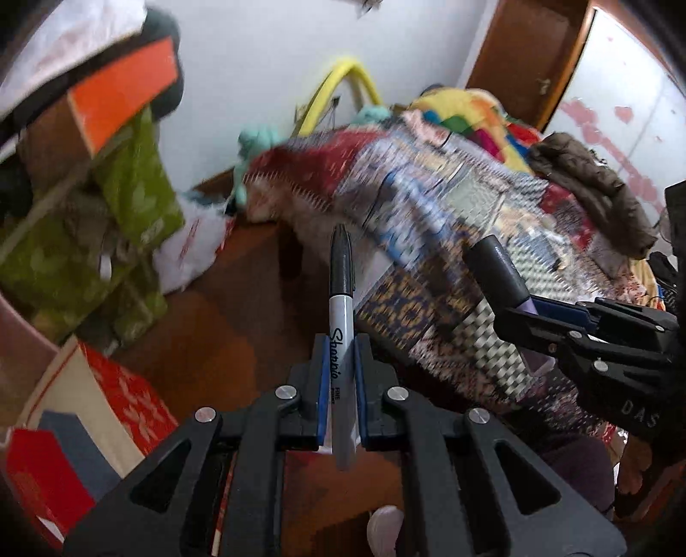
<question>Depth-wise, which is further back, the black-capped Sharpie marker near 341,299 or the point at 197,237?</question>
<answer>The more distant is the point at 197,237.</answer>
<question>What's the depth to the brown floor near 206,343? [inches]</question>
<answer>It's about 26.3 in away.</answer>
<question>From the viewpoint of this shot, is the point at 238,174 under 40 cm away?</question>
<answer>no</answer>
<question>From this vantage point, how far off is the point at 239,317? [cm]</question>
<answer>About 73.5 cm.</answer>
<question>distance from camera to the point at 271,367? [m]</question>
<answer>0.672 m, roughly.</answer>
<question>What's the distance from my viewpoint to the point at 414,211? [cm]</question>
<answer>It's roughly 37.7 cm from the lens.</answer>
